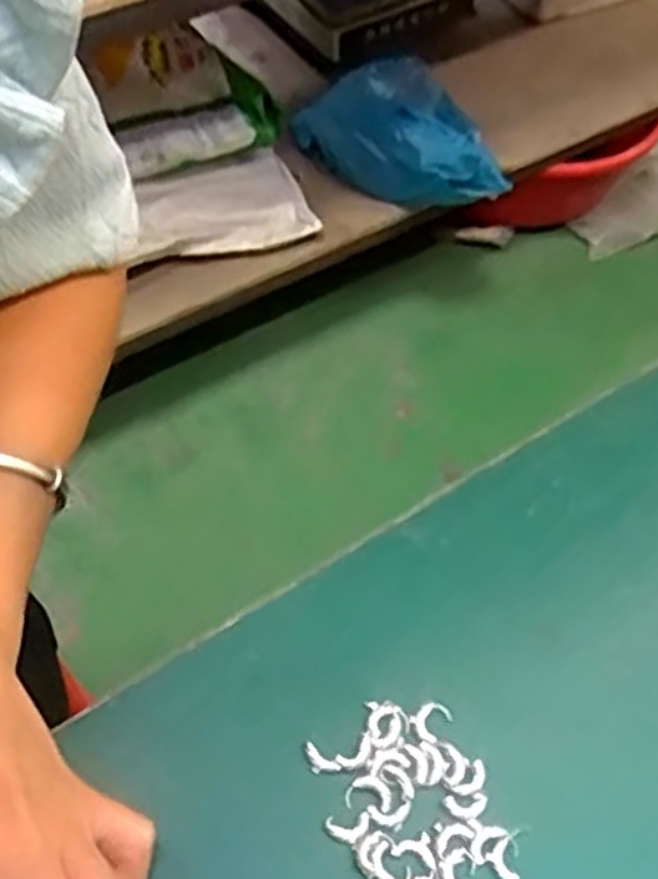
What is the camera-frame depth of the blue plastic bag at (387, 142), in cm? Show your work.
Edge pixels: (353, 69), (469, 205)
True span across the line of sight ~ 24.2 cm
Apparent span = sqrt((469 - 353)**2 + (205 - 69)**2) = 179 px
Focal length ~ 880 px
Distance = focal length * true span / apparent span = 880 * 24.2 / 179 = 119.0 cm
